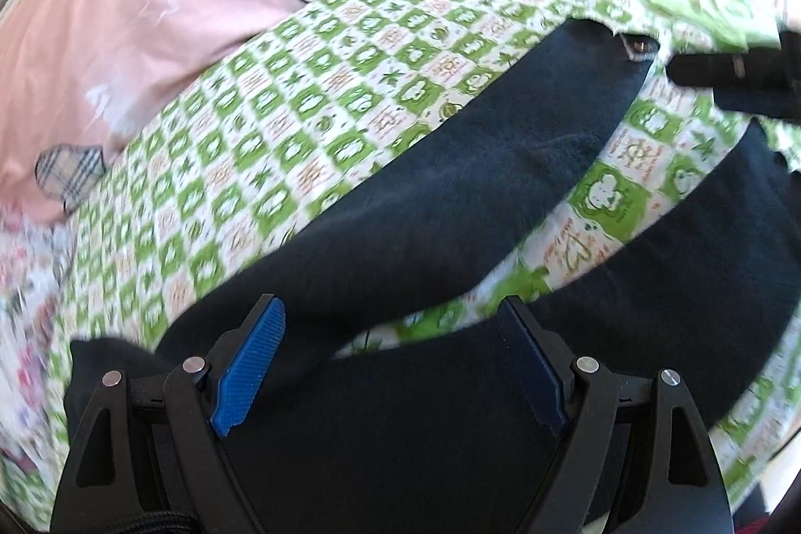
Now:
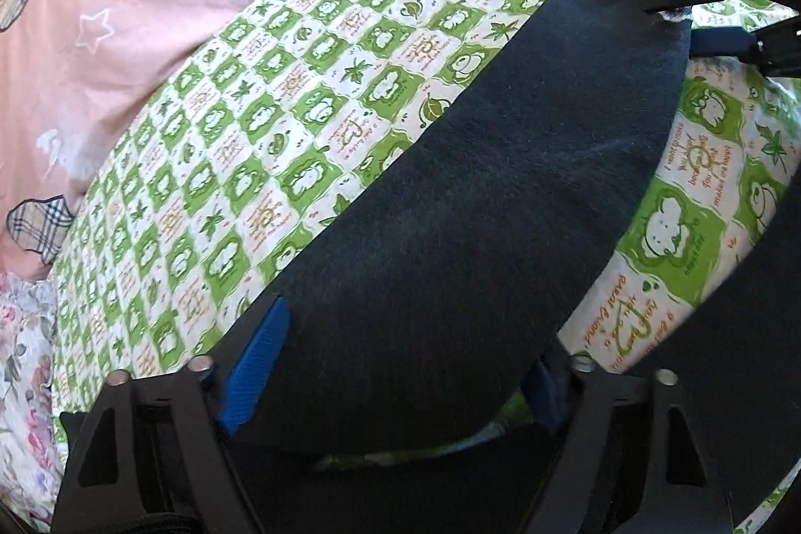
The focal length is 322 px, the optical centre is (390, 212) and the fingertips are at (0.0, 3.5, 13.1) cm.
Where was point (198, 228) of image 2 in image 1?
[247, 182]
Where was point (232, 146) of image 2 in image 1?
[282, 121]
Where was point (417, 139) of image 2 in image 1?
[436, 128]
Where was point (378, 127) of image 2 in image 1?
[407, 119]
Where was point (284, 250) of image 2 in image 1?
[329, 196]
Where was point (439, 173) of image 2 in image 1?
[450, 147]
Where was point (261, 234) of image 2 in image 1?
[308, 185]
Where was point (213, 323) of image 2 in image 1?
[258, 251]
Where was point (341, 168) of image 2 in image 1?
[376, 145]
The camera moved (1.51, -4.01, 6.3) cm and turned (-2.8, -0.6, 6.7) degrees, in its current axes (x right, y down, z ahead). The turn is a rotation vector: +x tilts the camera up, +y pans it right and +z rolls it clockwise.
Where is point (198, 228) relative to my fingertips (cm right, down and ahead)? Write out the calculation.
Match in image 1: (247, 182)
Lens distortion: too large to triangulate
Depth: about 22.1 cm
Right of the camera: about -15.1 cm
Down from the camera: about 1.3 cm
From the fingertips = (right, down, depth) - fingertips = (-15.1, 1.3, 22.1) - (0.0, 3.5, 13.1) = (-15.1, -2.2, 9.0) cm
Would closing now pinch that exact spot? no
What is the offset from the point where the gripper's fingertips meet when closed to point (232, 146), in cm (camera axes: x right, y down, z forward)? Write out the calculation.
Match in image 1: (282, 121)
Lens distortion: too large to triangulate
Depth: about 24.9 cm
Right of the camera: about -13.6 cm
Down from the camera: about -5.7 cm
From the fingertips = (right, down, depth) - fingertips = (-13.6, -5.7, 24.9) - (0.0, 3.5, 13.1) = (-13.6, -9.2, 11.8) cm
Would closing now pinch that exact spot? no
